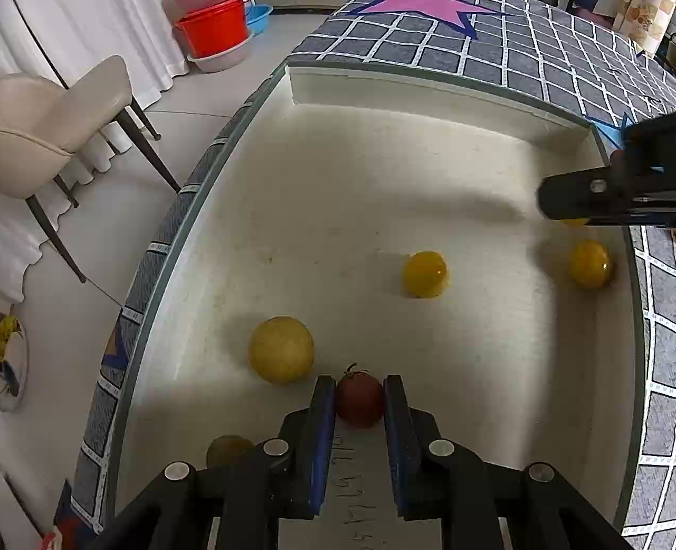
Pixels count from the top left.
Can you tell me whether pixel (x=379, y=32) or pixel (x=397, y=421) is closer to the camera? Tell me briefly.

Pixel (x=397, y=421), I think.

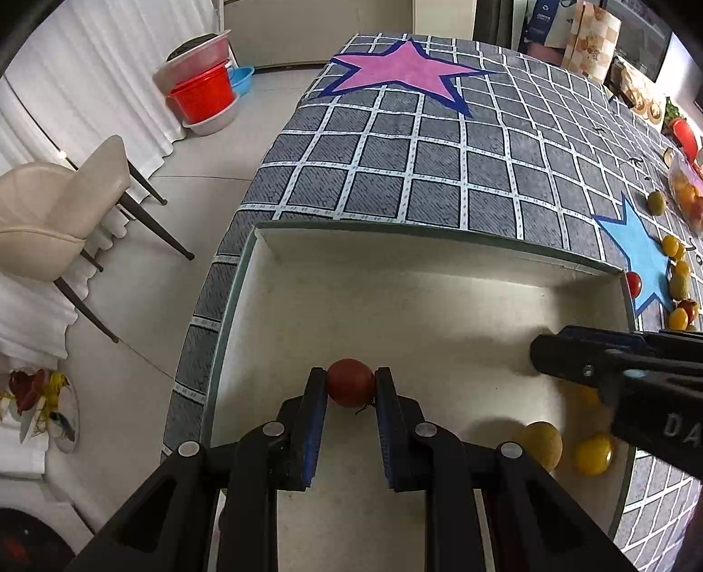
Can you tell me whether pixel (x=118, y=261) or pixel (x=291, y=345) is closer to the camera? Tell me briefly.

Pixel (x=291, y=345), I think.

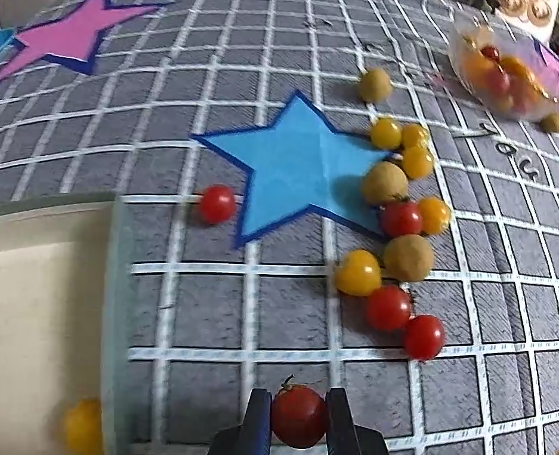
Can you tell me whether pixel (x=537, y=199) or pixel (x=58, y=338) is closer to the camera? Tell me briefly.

Pixel (x=58, y=338), I think.

